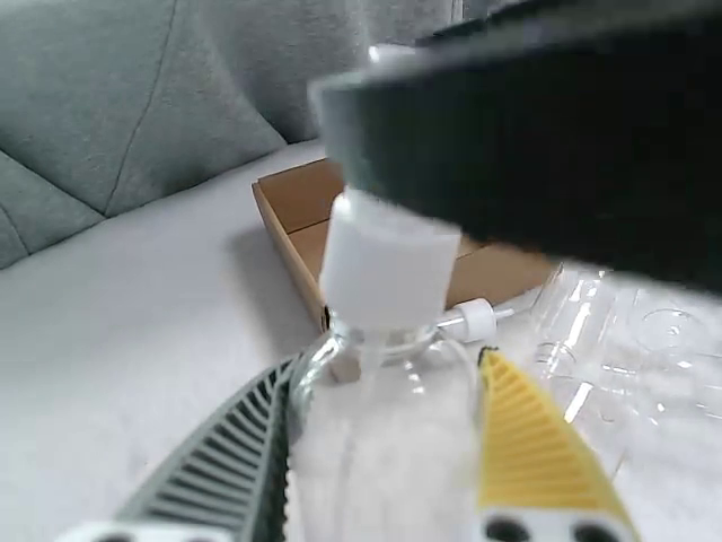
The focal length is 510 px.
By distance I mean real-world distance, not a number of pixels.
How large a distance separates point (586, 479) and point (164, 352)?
30.4cm

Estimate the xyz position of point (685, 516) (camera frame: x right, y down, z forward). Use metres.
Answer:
(0.127, 0.096, 0.200)

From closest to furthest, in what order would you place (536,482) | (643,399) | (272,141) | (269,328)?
(536,482) < (643,399) < (269,328) < (272,141)

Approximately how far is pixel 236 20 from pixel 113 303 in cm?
22.6

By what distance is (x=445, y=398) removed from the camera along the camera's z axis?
104mm

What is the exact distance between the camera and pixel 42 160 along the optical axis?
14.75 inches

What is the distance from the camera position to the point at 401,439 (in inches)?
4.09

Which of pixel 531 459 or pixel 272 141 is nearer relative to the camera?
pixel 531 459

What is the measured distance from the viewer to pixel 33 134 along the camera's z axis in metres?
0.35

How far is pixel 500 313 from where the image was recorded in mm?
310

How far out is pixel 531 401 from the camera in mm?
101

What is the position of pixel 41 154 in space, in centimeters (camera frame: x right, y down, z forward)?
(-23.4, -8.6, 36.9)

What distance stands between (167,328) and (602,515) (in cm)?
32.8

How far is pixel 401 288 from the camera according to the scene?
8.7 centimetres

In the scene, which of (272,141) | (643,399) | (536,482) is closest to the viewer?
(536,482)

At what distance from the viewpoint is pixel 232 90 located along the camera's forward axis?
1.323ft

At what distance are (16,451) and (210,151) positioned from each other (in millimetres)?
262

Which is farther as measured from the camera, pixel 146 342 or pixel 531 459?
pixel 146 342

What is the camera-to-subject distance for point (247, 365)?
0.31 metres

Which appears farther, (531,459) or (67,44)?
(67,44)

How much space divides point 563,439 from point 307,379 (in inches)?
2.00

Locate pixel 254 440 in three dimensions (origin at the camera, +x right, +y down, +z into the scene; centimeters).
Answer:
(-2.0, 3.1, 9.3)

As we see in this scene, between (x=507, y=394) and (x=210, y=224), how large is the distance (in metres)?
0.39
